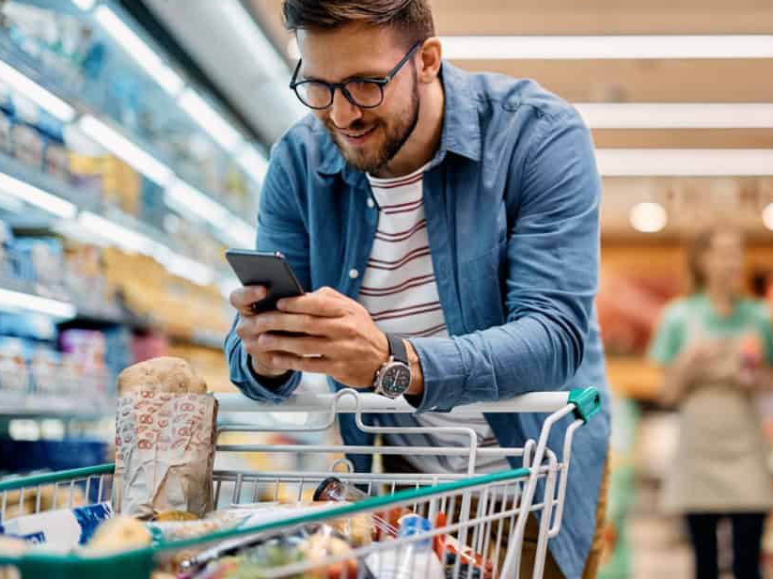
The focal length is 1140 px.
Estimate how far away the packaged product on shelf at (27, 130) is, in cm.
329.7
